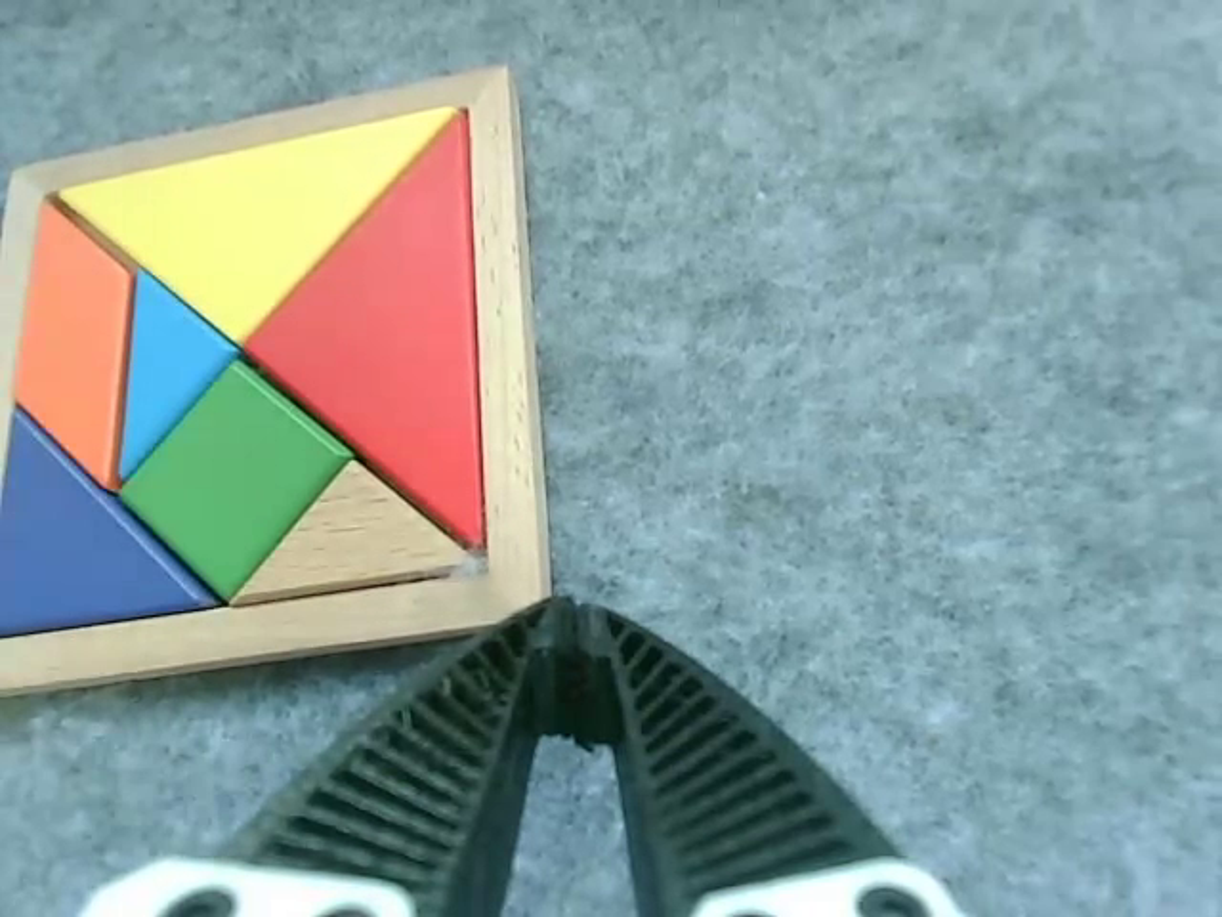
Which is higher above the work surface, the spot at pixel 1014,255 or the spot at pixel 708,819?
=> spot at pixel 708,819
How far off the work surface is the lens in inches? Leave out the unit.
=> 6
